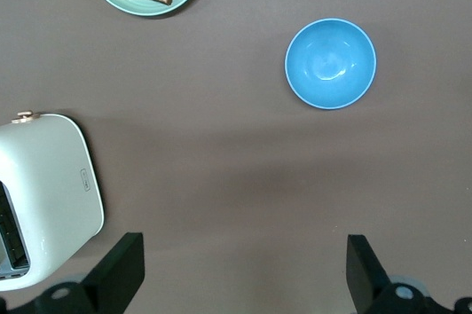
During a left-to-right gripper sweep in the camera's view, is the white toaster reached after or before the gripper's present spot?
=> Before.
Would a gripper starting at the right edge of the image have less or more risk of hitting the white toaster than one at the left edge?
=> Less.
